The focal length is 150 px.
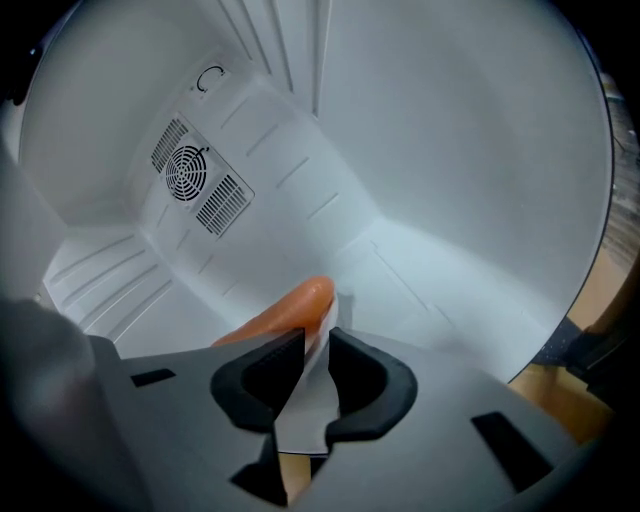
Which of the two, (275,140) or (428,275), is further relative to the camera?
(275,140)

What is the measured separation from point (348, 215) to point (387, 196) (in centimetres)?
6.2

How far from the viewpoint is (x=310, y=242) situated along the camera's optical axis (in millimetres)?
213

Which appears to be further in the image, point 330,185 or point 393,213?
point 330,185

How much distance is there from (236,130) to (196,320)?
309mm

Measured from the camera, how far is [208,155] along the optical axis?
15.7cm

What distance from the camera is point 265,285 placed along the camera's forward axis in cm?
23.9

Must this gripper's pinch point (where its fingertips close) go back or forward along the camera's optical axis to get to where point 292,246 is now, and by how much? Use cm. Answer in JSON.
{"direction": "forward", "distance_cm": 10.8}

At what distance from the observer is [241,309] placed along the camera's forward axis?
257 mm

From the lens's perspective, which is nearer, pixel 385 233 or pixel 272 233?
pixel 385 233

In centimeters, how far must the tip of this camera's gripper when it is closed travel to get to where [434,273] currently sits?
10.4

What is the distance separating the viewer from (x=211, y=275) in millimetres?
229

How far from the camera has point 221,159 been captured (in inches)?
6.40

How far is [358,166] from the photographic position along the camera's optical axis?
15.4 cm

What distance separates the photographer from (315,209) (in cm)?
19.6

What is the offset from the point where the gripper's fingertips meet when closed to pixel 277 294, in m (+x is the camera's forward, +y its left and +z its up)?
(0.138, 0.063, -0.017)

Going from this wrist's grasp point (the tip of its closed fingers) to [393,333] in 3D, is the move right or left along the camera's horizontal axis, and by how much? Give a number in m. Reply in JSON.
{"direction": "right", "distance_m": 0.061}

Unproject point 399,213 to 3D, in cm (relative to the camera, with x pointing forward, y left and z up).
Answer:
(15.0, -8.7, 4.3)

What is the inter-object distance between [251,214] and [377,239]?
0.565 ft

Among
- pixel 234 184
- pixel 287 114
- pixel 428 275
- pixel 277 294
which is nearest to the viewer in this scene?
pixel 428 275

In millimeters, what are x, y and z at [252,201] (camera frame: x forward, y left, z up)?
(188, 90, 69)

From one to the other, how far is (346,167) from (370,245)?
0.340 ft

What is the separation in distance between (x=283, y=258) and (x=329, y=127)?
17.9 cm

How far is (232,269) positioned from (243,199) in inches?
4.49

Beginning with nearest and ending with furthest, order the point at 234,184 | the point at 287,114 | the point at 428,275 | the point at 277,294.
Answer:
the point at 428,275
the point at 287,114
the point at 234,184
the point at 277,294

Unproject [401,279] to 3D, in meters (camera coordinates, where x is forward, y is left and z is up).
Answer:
(0.123, -0.073, -0.024)

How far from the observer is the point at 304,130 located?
0.507ft
